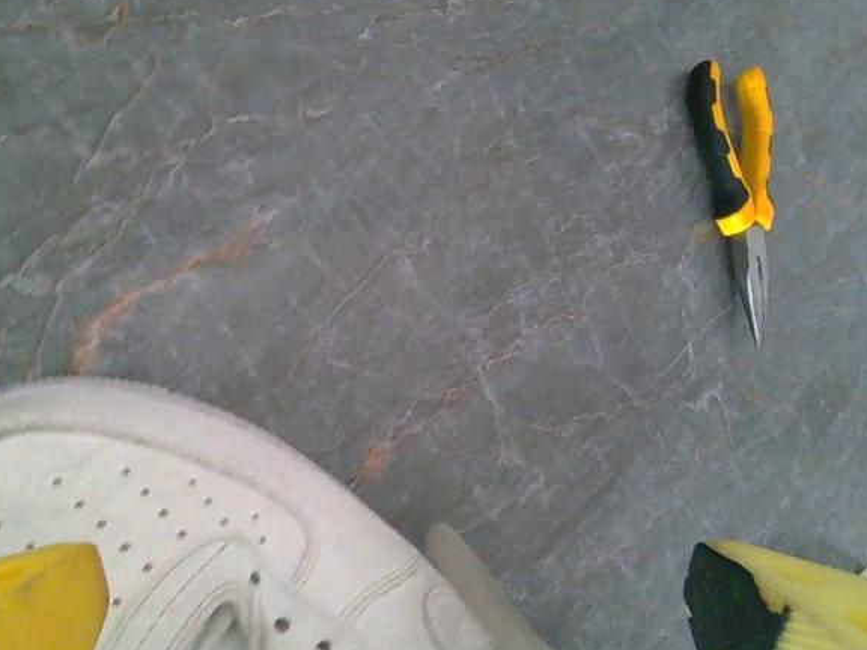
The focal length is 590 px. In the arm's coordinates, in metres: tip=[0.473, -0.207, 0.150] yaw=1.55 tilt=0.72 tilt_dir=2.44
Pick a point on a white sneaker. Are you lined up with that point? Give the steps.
White sneaker: at (264, 593)
Going straight down, the gripper lands at: (256, 501)
Gap right in the image: about -0.002 m
Gap up in the image: about -0.022 m
Image right, in the arm's axes = (cos(yaw), sin(yaw)) = (cos(1.55), sin(1.55)) = (0.021, 1.000)
Image up, in the arm's axes = (-sin(yaw), cos(yaw)) = (-1.000, 0.021)
Move = gap right * image right + gap up * image up = -0.002 * (0.021, 1.000) + (-0.022) * (-1.000, 0.021) = (0.022, -0.002) m
New position = tip + move = (0.473, -0.207) + (0.022, -0.002) = (0.495, -0.209) m
Distance to move = sqrt(0.022^2 + (-0.002)^2) = 0.022 m
Lined up (within 0.02 m)? 0.022 >= 0.02, so no
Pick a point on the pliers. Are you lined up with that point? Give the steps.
Pliers: at (739, 185)
Going straight down, the gripper lands at: (256, 501)
Gap right in the image: about 0.276 m
Gap up in the image: about 0.146 m
Image right, in the arm's axes = (cos(yaw), sin(yaw)) = (cos(1.55), sin(1.55)) = (0.021, 1.000)
Image up, in the arm's axes = (-sin(yaw), cos(yaw)) = (-1.000, 0.021)
Move = gap right * image right + gap up * image up = 0.276 * (0.021, 1.000) + 0.146 * (-1.000, 0.021) = (-0.140, 0.279) m
New position = tip + move = (0.473, -0.207) + (-0.140, 0.279) = (0.333, 0.072) m
Distance to move = sqrt((-0.140)^2 + 0.279^2) = 0.312 m
Lined up (within 0.02 m)? 0.312 >= 0.02, so no
